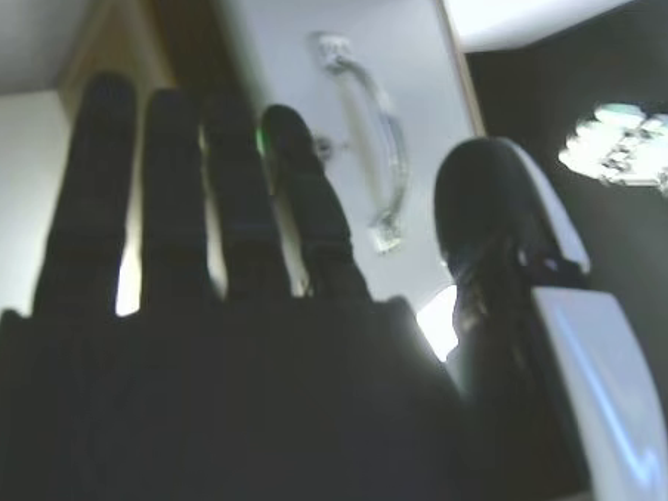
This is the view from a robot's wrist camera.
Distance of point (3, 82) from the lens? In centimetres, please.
35.5cm.
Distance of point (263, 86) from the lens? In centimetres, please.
23.1cm.
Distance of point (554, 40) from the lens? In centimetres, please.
80.2cm.
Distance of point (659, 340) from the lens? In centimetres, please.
78.8cm.
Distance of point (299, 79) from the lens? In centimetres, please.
25.3cm.
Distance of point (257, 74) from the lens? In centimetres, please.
23.0cm.
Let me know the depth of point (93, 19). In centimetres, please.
28.9cm.
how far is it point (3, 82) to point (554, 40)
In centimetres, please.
81.9cm.
